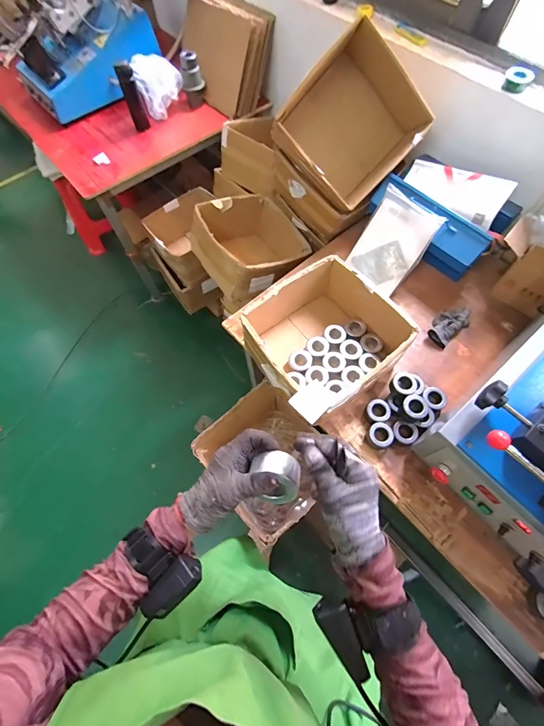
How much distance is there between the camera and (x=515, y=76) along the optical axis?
81.4 cm

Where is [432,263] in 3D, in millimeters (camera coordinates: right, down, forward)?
(507, -314, 1043)

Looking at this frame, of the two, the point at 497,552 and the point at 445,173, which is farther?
the point at 445,173

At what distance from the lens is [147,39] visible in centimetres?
136.6

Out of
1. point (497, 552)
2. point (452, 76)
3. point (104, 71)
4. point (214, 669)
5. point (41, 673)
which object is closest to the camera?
point (214, 669)

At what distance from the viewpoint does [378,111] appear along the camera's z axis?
3.160 feet

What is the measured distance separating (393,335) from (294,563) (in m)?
0.99

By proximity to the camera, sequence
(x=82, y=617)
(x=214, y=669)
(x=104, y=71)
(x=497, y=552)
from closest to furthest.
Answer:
(x=214, y=669)
(x=82, y=617)
(x=497, y=552)
(x=104, y=71)

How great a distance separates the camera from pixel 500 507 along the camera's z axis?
678mm

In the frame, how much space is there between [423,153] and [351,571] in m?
1.18

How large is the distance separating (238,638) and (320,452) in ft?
0.92

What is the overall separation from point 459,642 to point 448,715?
1.32 m

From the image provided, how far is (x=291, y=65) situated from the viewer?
1373 millimetres

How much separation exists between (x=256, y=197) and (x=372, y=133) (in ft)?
1.46

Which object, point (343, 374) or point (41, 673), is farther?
point (343, 374)

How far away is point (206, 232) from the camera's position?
1.09 m

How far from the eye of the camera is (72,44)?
4.472 feet

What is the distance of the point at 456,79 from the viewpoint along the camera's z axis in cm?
86.9

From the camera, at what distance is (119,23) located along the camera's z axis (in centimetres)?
132.0

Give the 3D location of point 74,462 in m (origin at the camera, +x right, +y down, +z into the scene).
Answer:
(-0.893, 0.448, 1.491)

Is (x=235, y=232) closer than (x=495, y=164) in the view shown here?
No

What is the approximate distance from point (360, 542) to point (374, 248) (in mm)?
890

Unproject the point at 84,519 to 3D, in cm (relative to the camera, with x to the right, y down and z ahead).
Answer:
(-77.2, 64.3, 135.8)
